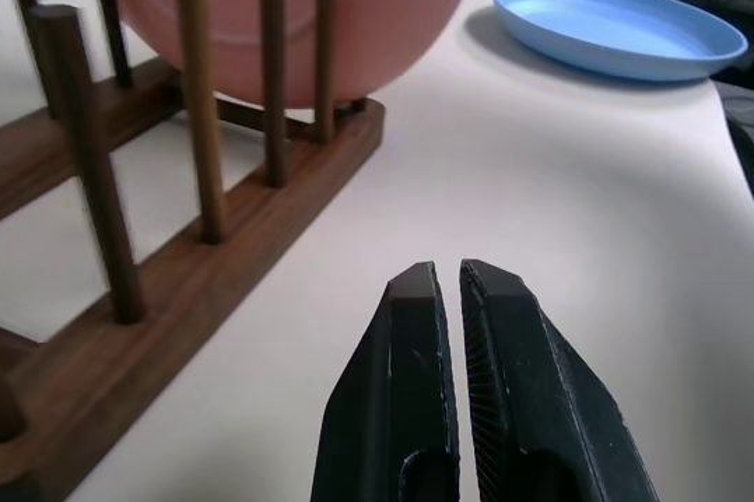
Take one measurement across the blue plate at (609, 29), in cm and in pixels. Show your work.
True span ≈ 17.6 cm
Edge pixels: (494, 5), (740, 57)
Apparent span = sqrt((740 - 494)^2 + (57 - 5)^2) = 251 px
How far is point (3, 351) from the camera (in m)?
0.153
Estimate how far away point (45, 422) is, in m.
0.119
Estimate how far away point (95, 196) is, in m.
0.122
